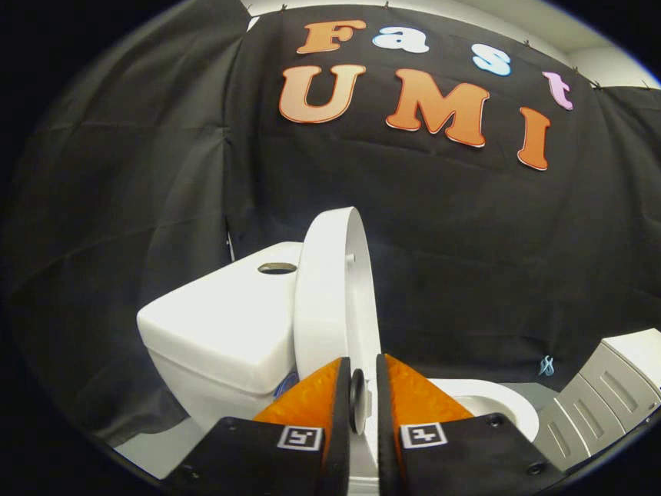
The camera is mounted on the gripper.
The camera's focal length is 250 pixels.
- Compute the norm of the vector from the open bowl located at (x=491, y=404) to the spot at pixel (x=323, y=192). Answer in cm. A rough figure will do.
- 96 cm
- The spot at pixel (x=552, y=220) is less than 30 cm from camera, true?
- No
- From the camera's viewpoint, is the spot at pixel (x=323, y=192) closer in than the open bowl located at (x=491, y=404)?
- No
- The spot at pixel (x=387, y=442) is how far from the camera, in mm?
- Close to 57 mm.
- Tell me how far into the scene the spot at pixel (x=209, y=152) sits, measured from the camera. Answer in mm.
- I'd say 843 mm.
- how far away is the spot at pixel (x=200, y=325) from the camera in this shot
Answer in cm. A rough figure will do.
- It's about 16 cm away.
